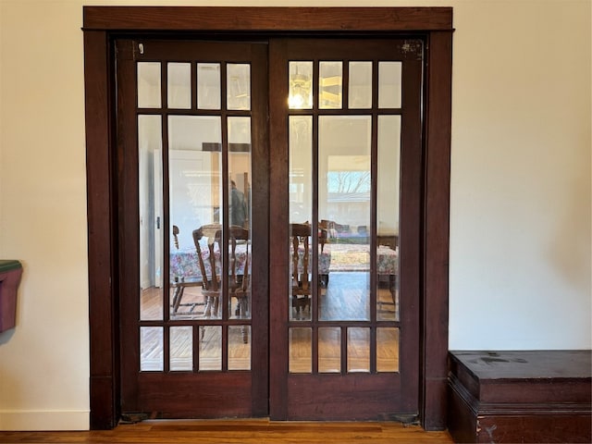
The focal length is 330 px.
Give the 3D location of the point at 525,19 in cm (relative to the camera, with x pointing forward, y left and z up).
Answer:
(160, -113, 99)

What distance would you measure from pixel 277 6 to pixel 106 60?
2.89 ft

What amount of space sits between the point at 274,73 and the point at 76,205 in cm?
120

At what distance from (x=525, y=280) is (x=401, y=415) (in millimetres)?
949

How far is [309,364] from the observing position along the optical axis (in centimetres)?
174

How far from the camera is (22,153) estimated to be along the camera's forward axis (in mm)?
1609

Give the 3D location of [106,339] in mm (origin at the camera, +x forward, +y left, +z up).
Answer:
(1650, 959, -593)

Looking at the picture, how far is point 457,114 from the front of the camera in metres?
1.62

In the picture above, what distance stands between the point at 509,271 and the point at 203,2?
2.03 metres

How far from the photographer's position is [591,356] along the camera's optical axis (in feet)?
5.23

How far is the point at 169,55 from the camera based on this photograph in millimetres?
1671

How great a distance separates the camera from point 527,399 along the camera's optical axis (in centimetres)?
141

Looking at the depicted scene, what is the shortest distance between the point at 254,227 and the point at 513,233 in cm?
132

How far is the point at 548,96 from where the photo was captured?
63.6 inches

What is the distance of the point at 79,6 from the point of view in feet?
5.20

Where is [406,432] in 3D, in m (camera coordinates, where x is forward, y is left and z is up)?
(1.64, -0.56, -1.06)

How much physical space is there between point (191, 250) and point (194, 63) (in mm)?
968

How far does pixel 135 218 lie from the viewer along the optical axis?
1707mm
